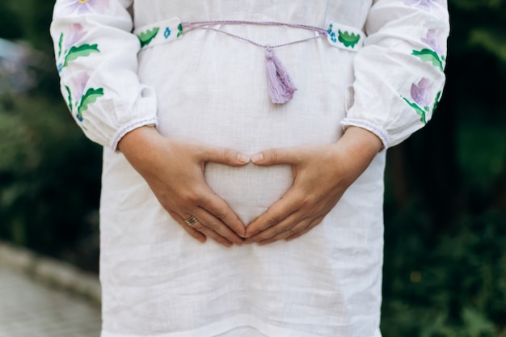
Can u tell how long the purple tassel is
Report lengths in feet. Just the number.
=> 0.2
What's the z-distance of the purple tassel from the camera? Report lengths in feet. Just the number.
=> 3.9
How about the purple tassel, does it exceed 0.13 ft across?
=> no
